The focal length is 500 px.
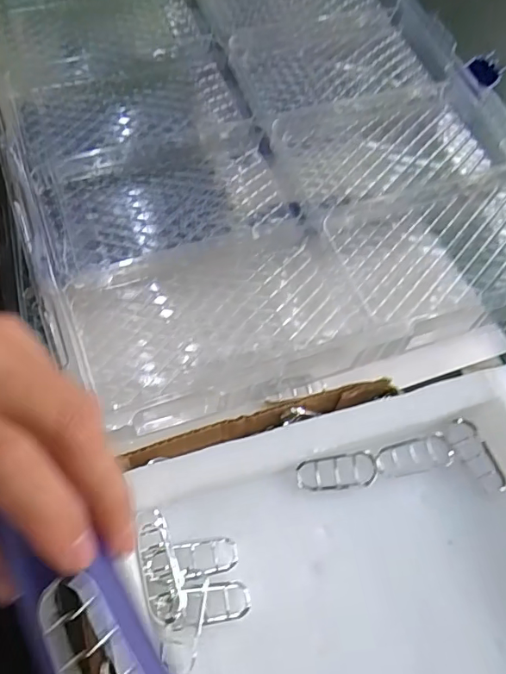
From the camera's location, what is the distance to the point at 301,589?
0.30 metres

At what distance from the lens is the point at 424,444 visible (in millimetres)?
333

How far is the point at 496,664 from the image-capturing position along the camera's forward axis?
0.961 ft

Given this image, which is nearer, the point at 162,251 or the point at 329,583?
the point at 329,583

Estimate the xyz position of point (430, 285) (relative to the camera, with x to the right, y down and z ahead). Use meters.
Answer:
(0.134, -0.039, 0.397)

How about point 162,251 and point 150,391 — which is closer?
point 150,391

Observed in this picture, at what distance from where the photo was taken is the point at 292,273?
38.4cm

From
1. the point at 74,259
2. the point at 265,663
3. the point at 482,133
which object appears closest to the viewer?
the point at 265,663

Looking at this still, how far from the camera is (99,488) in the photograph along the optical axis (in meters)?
0.17

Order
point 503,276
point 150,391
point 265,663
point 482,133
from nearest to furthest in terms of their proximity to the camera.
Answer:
point 265,663 → point 150,391 → point 503,276 → point 482,133

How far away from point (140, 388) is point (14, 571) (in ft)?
0.53

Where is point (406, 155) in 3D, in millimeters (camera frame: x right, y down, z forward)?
(129, -156, 444)

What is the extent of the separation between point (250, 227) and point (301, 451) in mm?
182

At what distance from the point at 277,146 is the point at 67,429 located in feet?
1.14

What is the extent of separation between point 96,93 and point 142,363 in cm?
26.5

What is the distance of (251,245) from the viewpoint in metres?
0.39

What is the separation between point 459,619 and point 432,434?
0.355ft

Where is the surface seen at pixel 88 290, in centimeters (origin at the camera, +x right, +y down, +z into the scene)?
(-12.3, -3.4, 35.7)

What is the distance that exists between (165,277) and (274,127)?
6.92 inches

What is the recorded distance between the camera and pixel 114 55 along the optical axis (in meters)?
0.45

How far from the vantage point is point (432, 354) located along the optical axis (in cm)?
43.6

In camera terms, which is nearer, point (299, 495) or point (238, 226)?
point (299, 495)

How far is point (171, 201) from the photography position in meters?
0.39
